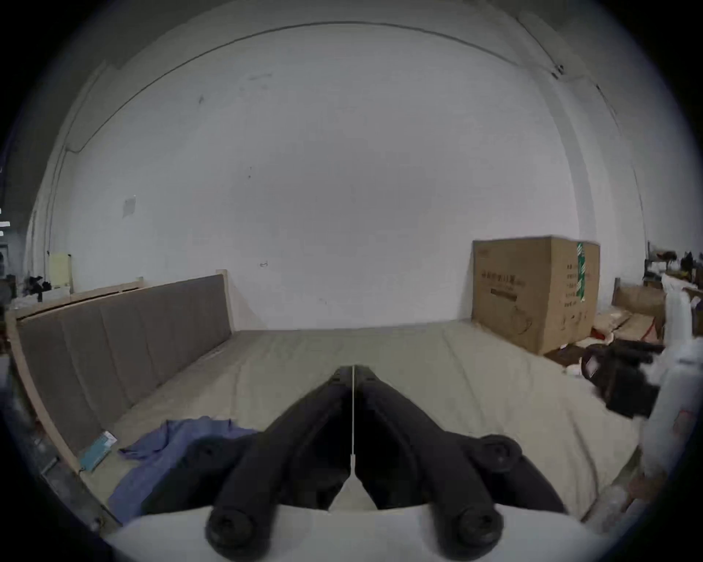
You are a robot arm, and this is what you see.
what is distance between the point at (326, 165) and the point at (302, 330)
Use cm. 95.3 cm
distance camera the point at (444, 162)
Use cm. 105.4 cm
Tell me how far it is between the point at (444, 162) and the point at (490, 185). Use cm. 35.3 cm
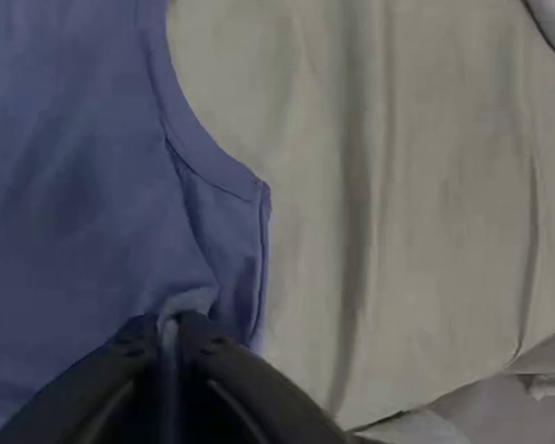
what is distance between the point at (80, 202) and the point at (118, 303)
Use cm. 4.8 cm
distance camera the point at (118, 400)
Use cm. 7.3 cm
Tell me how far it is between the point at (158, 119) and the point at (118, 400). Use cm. 14.3 cm
